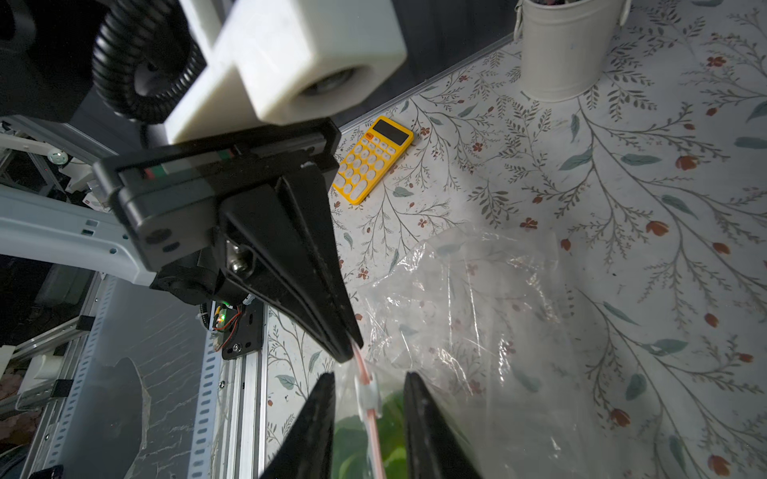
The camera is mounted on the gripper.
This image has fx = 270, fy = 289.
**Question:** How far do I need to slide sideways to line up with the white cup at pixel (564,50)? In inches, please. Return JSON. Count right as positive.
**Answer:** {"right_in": 8.0}

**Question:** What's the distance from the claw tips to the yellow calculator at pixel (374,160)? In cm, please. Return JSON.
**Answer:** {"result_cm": 36.8}

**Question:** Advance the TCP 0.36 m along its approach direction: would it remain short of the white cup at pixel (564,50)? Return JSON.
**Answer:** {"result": false}

